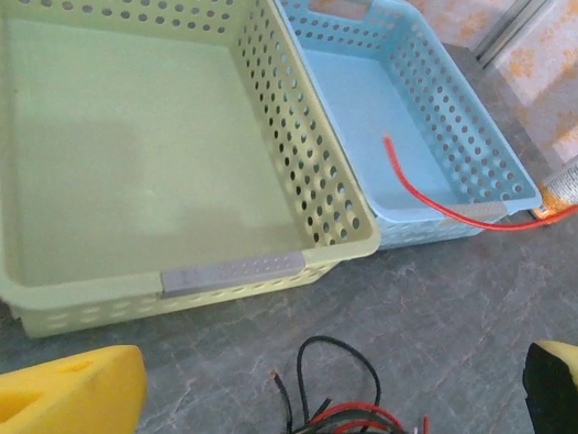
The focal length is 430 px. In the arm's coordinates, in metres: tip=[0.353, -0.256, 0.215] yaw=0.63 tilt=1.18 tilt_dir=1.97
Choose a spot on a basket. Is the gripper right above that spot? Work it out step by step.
Basket: at (169, 174)
Spot straight below the gripper: below the picture
Error right in the picture ≈ -0.040 m
Error up in the picture ≈ 0.194 m
Picture right, in the arm's axes = (cos(yaw), sin(yaw)) = (cos(0.63), sin(0.63)) = (0.808, 0.589)
Picture up, in the arm's axes = (-sin(yaw), cos(yaw)) = (-0.589, 0.808)
Move = error right × picture right + error up × picture up = -0.040 × (0.808, 0.589) + 0.194 × (-0.589, 0.808) = (-0.147, 0.133) m
New position = tip + move = (0.353, -0.256) + (-0.147, 0.133) = (0.206, -0.123) m
Distance to move = √((-0.147)² + 0.133²) = 0.198 m
Lined up (within 0.02 m)? 0.198 ≥ 0.02, so no
